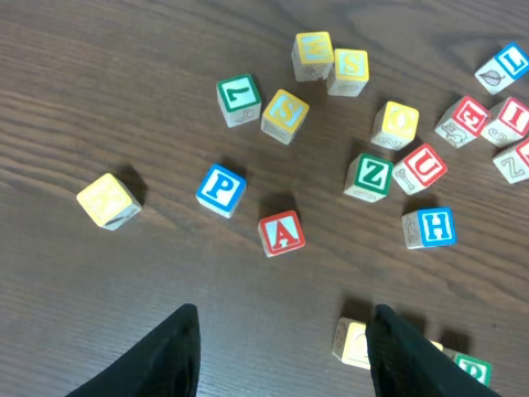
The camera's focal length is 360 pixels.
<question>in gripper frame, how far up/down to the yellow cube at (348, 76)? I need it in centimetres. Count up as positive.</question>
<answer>3.1</answer>
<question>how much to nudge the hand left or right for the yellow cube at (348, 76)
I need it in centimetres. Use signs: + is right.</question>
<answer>5.9</answer>
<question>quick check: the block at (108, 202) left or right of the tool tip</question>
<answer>left</answer>
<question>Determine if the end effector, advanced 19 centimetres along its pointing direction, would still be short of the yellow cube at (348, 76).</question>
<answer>yes</answer>
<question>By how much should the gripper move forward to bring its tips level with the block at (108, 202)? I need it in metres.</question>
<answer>0.167</answer>
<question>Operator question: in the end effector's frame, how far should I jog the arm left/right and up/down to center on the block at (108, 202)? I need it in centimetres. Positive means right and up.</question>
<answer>[-12.8, -4.7]</answer>
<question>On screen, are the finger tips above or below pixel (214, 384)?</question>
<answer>above</answer>
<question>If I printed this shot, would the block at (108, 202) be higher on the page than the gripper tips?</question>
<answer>yes</answer>
